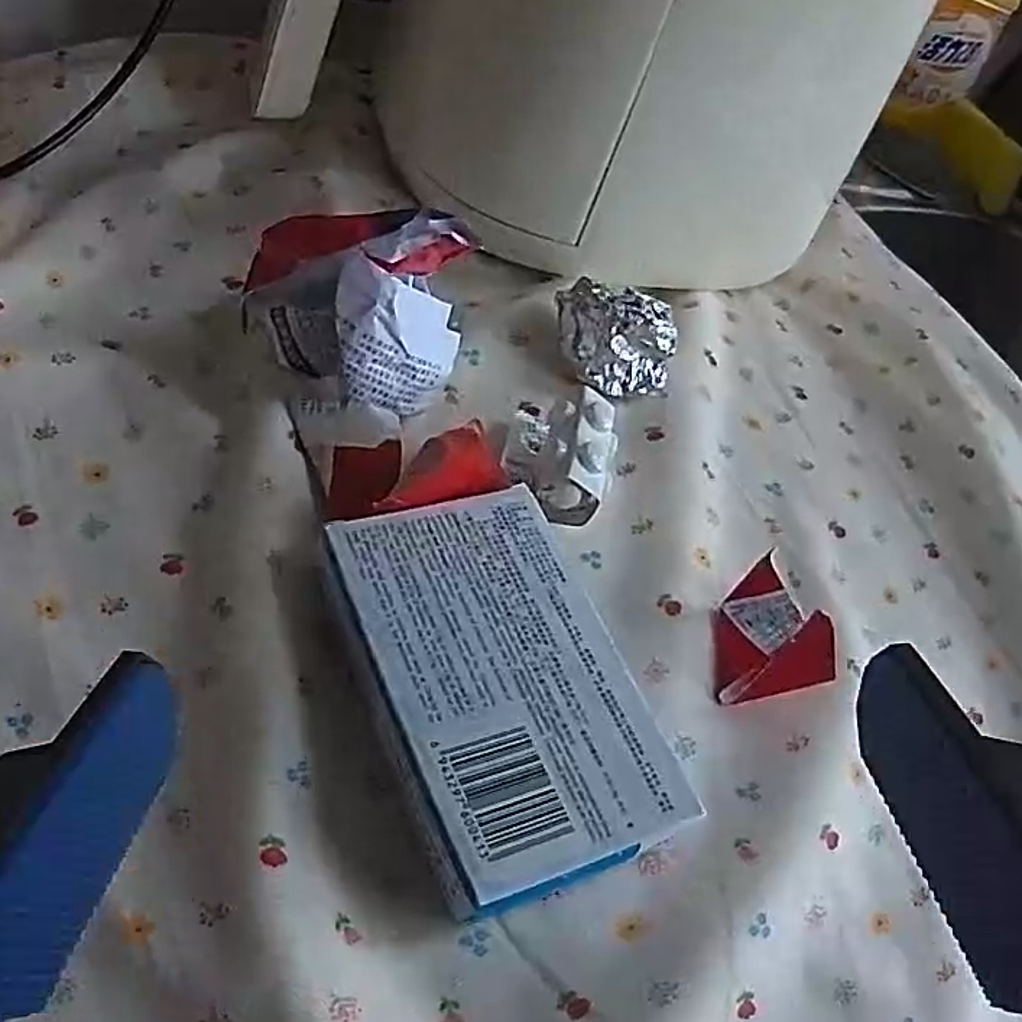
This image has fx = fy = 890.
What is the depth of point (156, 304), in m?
0.29
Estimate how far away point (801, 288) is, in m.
0.41
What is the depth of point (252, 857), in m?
0.17
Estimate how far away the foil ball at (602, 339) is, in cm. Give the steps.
Actual size ≈ 4.2 cm
Edges: (558, 330), (674, 355)
Apparent size = sqrt((674 - 558)^2 + (355 - 330)^2) = 119 px
Depth = focal length * actual size / apparent size = 890 * 4.2 / 119 = 31.4 cm
